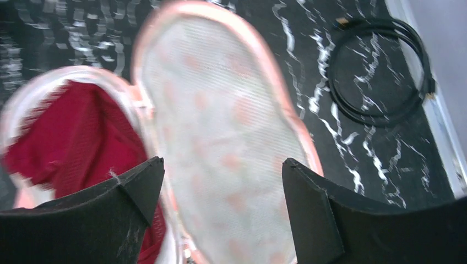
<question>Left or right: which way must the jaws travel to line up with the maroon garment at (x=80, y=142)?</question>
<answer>Left</answer>
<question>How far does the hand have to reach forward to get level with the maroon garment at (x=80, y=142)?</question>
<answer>Around 81 millimeters</answer>
